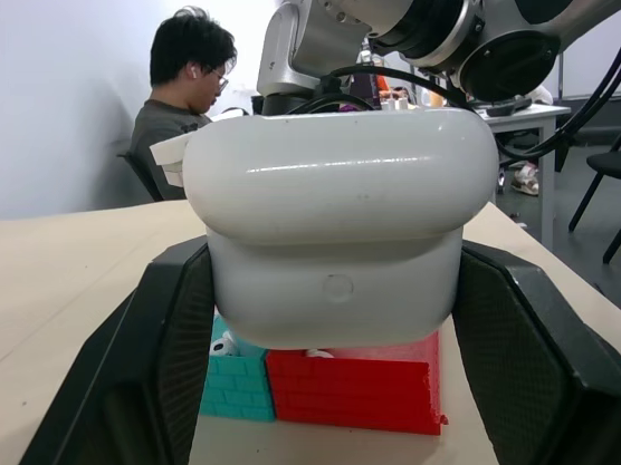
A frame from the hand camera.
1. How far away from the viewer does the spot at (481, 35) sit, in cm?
28.4 cm
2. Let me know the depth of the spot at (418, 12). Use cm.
26.6 cm
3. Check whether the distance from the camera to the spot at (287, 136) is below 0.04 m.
no
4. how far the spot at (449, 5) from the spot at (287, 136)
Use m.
0.248 m
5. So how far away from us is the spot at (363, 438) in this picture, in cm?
22.2 cm
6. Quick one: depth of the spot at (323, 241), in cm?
7.8 cm
